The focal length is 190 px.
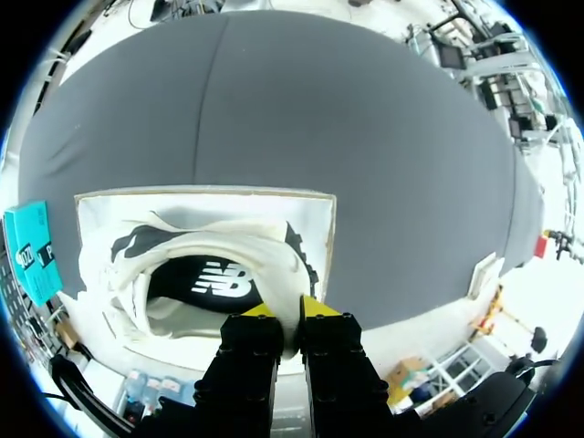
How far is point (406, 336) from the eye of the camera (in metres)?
0.427

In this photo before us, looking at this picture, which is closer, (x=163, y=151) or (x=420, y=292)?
(x=163, y=151)

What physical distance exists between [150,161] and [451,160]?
0.618 metres

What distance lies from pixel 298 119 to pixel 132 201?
25.5 centimetres

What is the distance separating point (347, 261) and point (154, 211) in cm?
30.4

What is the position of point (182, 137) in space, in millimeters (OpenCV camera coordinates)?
(-173, -135, 244)

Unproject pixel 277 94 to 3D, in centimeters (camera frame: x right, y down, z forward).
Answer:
(-2.3, -20.2, 25.2)

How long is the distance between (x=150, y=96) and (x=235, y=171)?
0.753 ft

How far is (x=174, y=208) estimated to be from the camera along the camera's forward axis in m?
0.172

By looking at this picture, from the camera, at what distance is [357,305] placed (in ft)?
1.173

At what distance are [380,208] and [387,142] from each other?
0.121m

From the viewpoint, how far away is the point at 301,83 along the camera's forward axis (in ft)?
0.826

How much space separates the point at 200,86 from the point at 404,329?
28.46 inches

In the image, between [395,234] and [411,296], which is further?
[411,296]

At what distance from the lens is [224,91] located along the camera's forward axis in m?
0.238

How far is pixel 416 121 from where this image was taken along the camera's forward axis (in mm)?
292

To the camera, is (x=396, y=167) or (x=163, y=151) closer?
(x=163, y=151)

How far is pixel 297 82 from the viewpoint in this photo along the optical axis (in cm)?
25.1

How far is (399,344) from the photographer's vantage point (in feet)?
1.413

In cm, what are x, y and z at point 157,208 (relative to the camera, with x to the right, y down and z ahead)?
(-14.3, -1.6, 16.8)

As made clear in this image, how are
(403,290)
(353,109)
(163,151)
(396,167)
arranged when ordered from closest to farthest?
1. (163,151)
2. (353,109)
3. (396,167)
4. (403,290)

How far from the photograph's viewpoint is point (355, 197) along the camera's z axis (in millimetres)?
306

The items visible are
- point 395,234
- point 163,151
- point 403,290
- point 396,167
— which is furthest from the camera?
point 403,290
